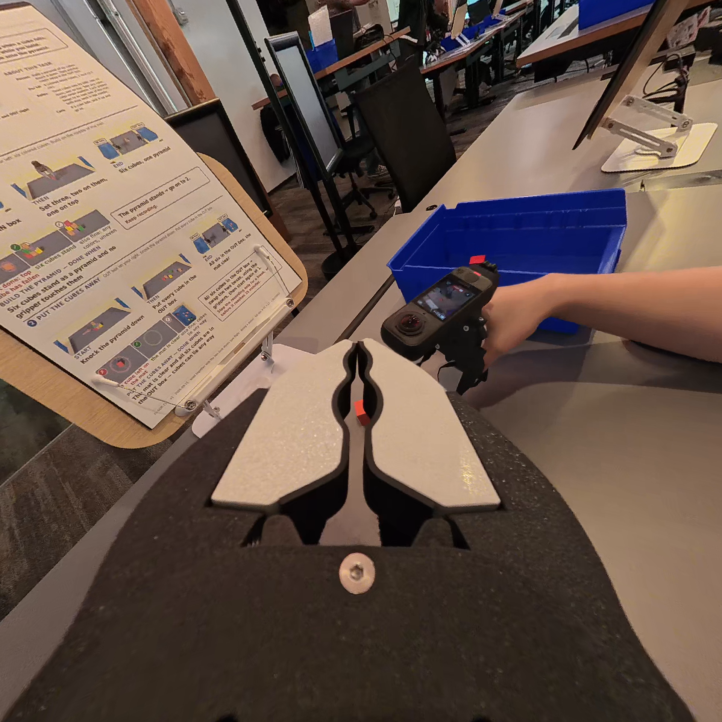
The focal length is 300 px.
Input: Tell me how far it is between the point at (600,463) and the point at (538,25). Measure in millimetres.
Output: 7153 mm
Input: Where along the depth axis is the point at (28,66), counting from the camera in millimetres?
Output: 326 mm
Input: How far is the point at (28,66) located from the point at (708,555) in millimetres?
Output: 788 mm
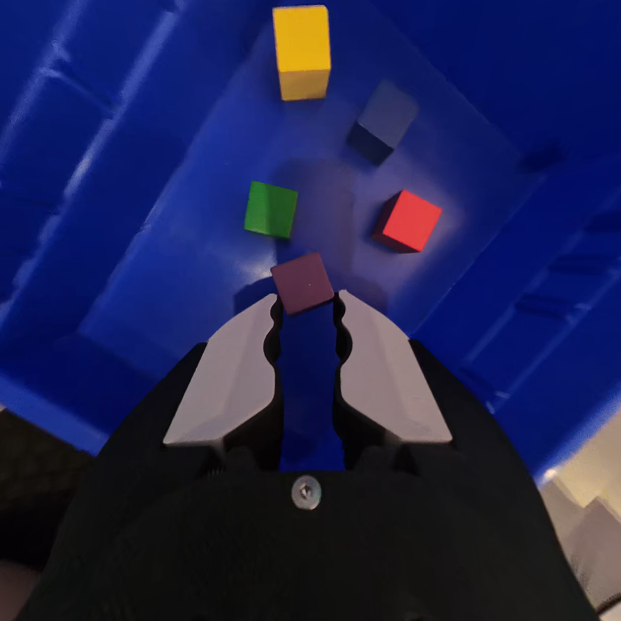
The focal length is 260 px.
Input: Tell me how far it is between the point at (589,98) and the point at (392,235). Measure in millimetres.
Output: 103 mm
Input: Where along the depth axis is the point at (569,551), counting from the camera in millimetres?
Output: 273 mm
Input: How far is the point at (571,104) located from the point at (205,187) in millimetres?
Output: 193 mm
